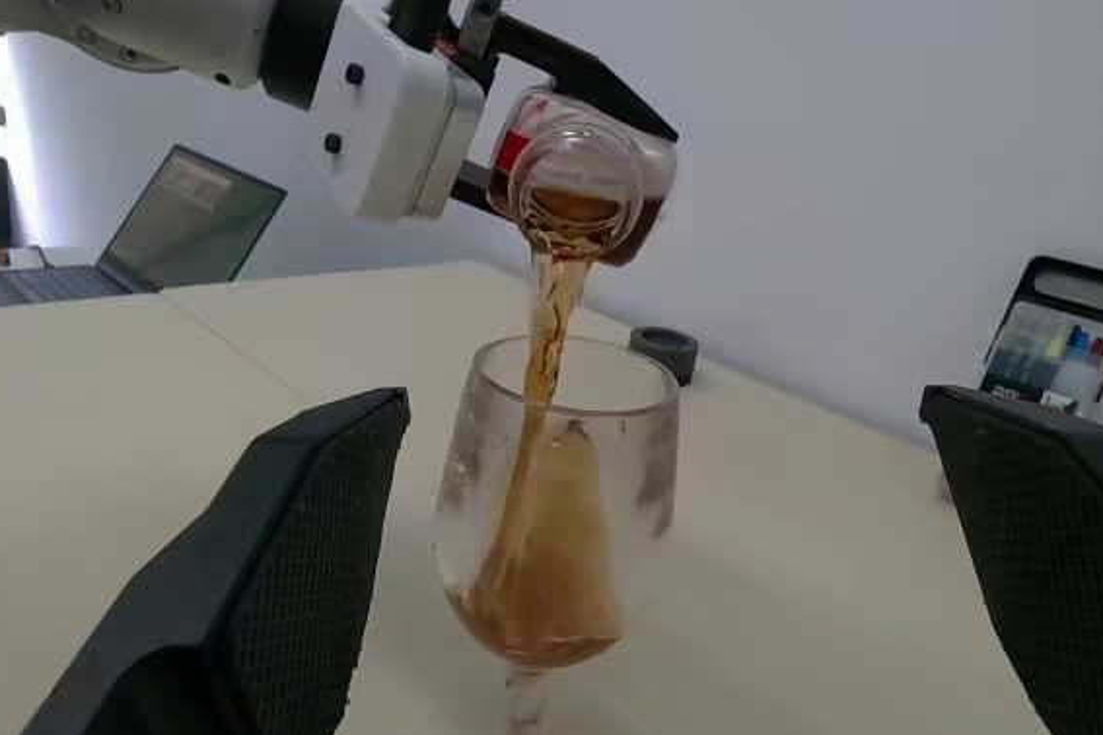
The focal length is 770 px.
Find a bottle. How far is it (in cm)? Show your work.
Position in the image: (580, 179)
Endpoints: (496, 147), (655, 221)
Span in the image = √((655 - 496)² + (221 - 147)²) = 175 px
True span ≈ 5.7 cm
Depth = focal length · true span / span in the image = 770 · 5.7 / 175 = 25.1 cm
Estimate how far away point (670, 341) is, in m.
0.700
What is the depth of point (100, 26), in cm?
23.5
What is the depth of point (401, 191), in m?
0.210
